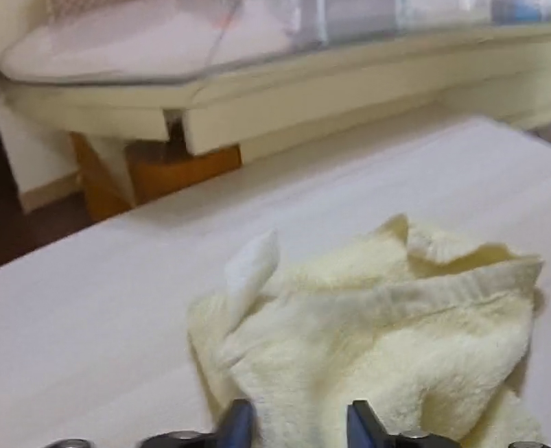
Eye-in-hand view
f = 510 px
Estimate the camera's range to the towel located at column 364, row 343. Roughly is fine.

21 cm

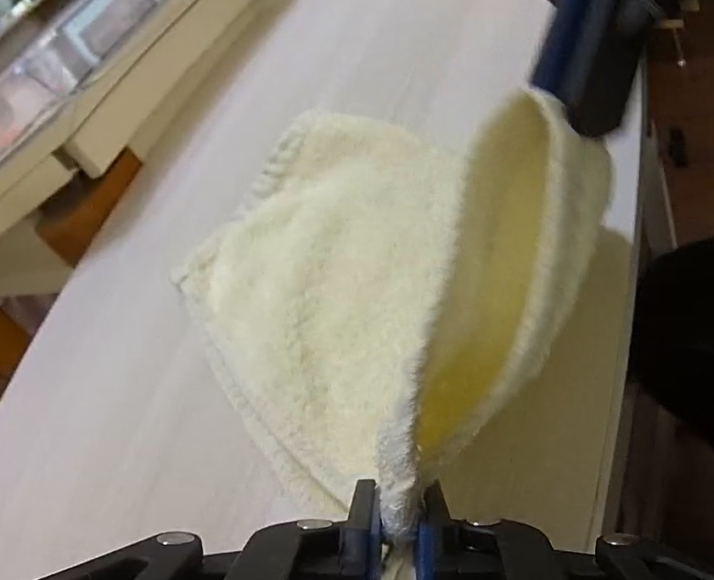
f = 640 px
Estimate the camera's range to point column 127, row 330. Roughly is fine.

35 cm

